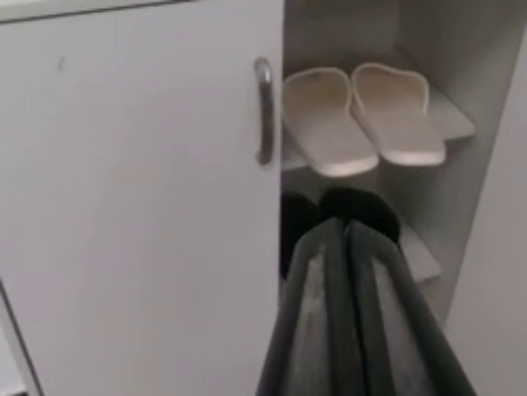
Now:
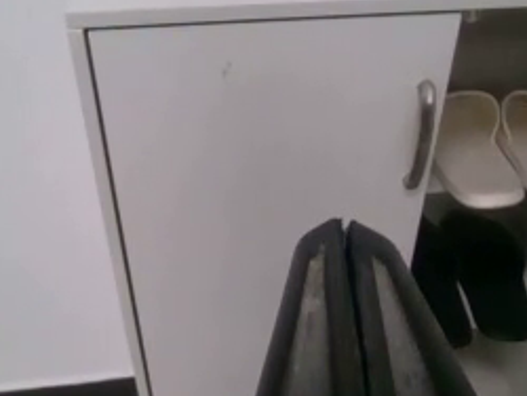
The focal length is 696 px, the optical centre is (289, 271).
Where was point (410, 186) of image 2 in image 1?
[263, 161]
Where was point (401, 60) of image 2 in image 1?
[234, 40]
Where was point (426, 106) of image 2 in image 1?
[264, 83]
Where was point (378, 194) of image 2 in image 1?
[239, 174]
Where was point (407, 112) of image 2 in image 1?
[248, 91]
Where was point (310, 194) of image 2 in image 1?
[169, 179]
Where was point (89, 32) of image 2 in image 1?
out of view
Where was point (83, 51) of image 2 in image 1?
out of view
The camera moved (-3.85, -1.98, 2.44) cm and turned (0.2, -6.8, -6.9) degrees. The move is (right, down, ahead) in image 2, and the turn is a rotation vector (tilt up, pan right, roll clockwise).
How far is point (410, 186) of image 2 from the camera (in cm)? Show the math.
In image 1: (263, 161)
Lens distortion: small
Corrected for the turn = (263, 161) rotated by (-0.2, 6.8, 6.9) degrees = (359, 166)
Disparity in x = 359 − 410 = -51 px
Pixels from centre = 359 − 289 = 70 px
Depth = (focal length × move right − pixels from centre × move ahead) ÷ disparity = (696 × (-3.85) − 70 × 2.44) ÷ (-51) = (-2679.6 − 170.8) ÷ (-51) = -2850.4 ÷ (-51) = 55.9 cm
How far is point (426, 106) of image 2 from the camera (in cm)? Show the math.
In image 1: (264, 83)
Lens distortion: small
Corrected for the turn = (264, 83) rotated by (-0.2, 6.8, 6.9) degrees = (369, 88)
Disparity in x = 369 − 426 = -57 px
Pixels from centre = 369 − 289 = 80 px
Depth = (focal length × move right − pixels from centre × move ahead) ÷ disparity = (696 × (-3.85) − 80 × 2.44) ÷ (-57) = (-2679.6 − 195.2) ÷ (-57) = -2874.8 ÷ (-57) = 50.4 cm
